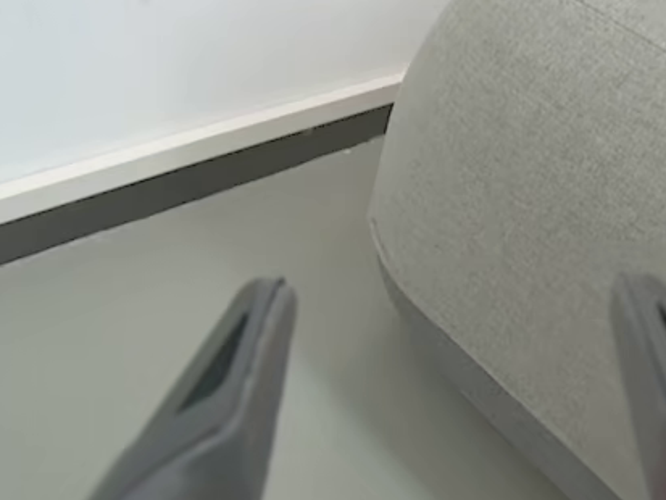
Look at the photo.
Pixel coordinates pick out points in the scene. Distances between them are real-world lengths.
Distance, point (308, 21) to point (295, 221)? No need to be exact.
around 17cm
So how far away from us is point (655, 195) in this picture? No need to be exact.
around 35cm
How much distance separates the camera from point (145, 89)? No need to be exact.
around 61cm
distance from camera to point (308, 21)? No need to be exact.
around 67cm
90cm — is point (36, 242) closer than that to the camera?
yep
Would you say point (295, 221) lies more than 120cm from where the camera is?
nope
